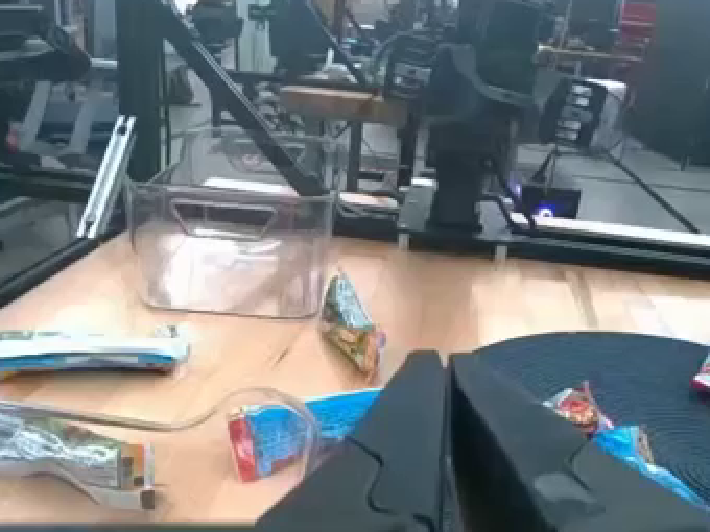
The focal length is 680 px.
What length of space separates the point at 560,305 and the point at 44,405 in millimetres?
441

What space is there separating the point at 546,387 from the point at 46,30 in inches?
25.98

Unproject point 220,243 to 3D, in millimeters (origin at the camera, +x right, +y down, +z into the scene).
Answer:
(-104, -18, 531)

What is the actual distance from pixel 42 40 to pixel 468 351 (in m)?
0.590

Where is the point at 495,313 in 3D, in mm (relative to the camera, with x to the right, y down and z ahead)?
(126, 43, 598)

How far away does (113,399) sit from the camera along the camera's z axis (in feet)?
1.405

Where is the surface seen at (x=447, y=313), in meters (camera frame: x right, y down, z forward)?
(0.082, 0.042, 0.591)

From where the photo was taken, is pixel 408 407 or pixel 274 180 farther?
pixel 274 180

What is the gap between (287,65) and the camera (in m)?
2.386

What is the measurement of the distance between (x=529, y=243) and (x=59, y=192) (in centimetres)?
54.9

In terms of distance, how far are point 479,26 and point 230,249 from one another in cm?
29.1

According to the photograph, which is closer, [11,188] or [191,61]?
[191,61]

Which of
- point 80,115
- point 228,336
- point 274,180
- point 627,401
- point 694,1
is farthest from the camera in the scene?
point 694,1

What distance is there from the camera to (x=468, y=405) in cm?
9.4

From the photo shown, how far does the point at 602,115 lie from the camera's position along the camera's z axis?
588mm

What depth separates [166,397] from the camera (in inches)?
17.11

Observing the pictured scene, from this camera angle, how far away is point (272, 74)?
7.272 ft

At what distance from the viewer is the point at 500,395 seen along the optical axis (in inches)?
3.36

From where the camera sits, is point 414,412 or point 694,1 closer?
point 414,412

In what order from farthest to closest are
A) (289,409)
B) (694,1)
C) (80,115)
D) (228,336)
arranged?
1. (694,1)
2. (80,115)
3. (228,336)
4. (289,409)

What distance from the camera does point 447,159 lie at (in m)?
0.727

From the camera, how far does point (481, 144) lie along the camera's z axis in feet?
2.313

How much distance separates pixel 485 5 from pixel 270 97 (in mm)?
1590
